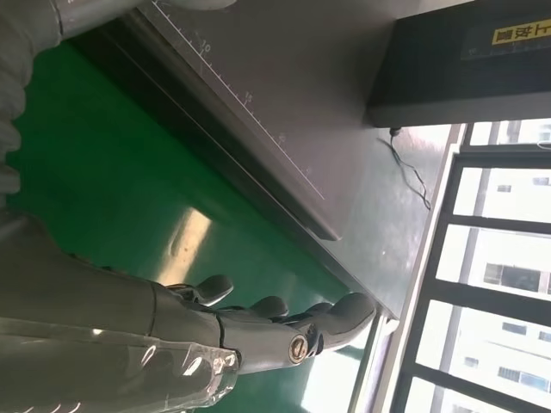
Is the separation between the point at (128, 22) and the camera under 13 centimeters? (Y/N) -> N
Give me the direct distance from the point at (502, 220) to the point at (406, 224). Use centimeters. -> 274 centimeters
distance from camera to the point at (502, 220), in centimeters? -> 290 centimeters
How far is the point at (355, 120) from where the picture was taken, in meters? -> 0.41 meters
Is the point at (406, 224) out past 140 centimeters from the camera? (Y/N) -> N
